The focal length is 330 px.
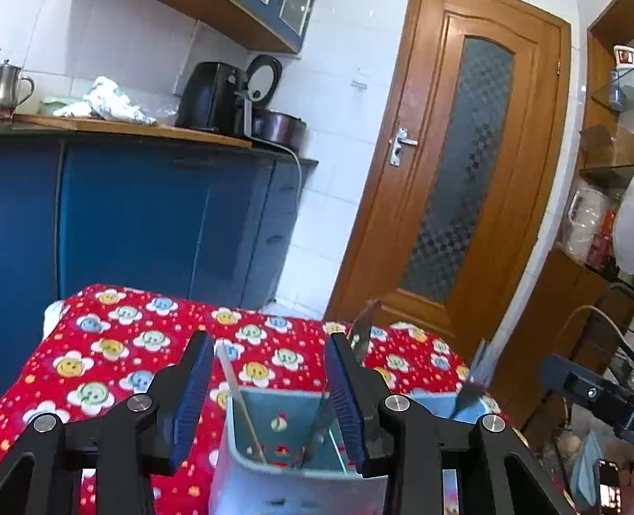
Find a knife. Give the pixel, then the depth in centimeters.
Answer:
(361, 324), 19.0 centimeters

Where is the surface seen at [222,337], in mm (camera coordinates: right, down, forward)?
(-113, 97, 377)

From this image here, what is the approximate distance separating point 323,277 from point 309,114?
0.822m

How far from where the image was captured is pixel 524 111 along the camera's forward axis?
3.909 ft

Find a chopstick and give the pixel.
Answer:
(238, 400)

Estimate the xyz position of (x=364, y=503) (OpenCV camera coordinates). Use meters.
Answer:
(0.031, 0.133, 0.142)

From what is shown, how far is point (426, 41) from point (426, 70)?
15.8cm

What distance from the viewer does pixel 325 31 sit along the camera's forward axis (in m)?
1.389

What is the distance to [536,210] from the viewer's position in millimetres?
1273

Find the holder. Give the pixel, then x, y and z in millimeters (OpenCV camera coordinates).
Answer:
(279, 492), at (-14, 114, 129)

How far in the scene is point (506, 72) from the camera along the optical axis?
117.7cm

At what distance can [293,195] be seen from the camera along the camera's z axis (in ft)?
4.860

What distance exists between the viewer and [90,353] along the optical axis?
26.2 cm

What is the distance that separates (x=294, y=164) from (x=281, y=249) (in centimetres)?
45.0

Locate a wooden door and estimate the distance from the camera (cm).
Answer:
[465, 155], 133.5 cm

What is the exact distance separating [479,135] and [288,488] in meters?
1.536

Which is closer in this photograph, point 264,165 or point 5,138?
point 5,138

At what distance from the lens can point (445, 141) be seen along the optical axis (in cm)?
134.6

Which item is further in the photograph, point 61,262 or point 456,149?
point 456,149

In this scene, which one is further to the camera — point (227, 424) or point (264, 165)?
point (264, 165)

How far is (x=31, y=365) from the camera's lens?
20.8 centimetres
